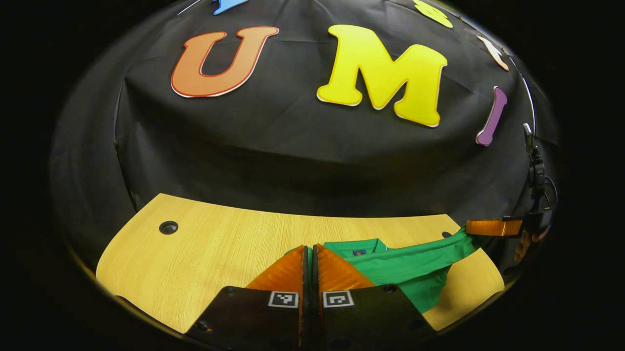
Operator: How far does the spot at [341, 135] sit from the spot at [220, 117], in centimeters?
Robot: Roughly 26.5 cm
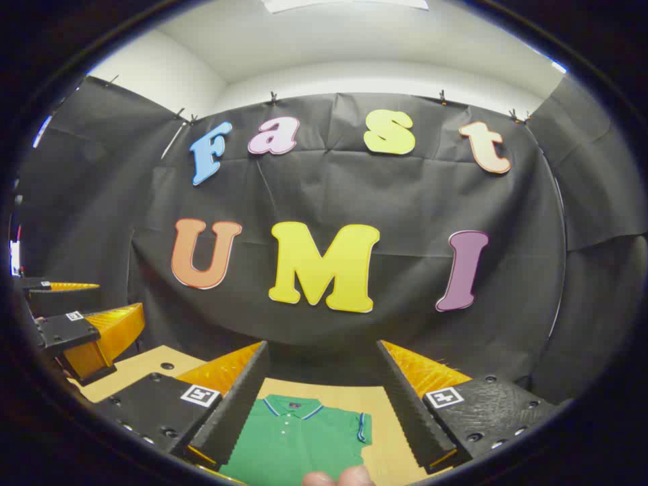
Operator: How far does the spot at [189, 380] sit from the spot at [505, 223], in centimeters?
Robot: Roughly 89.7 cm
